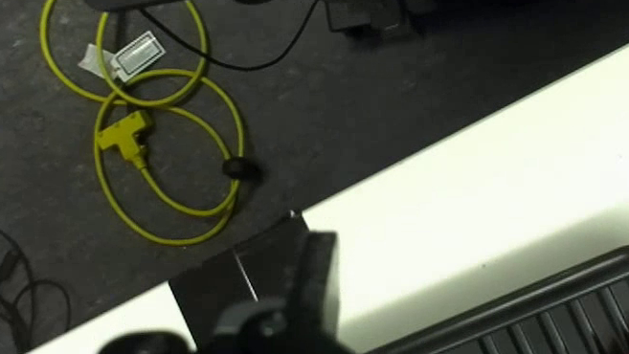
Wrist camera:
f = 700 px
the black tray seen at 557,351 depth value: 37.6 cm.
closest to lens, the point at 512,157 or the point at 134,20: The point at 512,157.
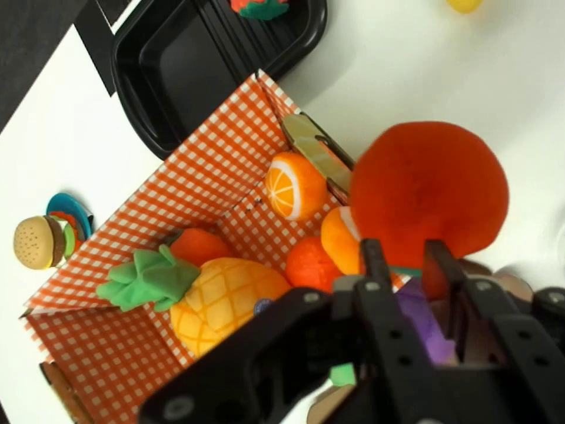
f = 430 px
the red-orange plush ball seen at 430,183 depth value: 17.3 cm.
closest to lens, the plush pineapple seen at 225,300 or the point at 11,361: The plush pineapple seen at 225,300.
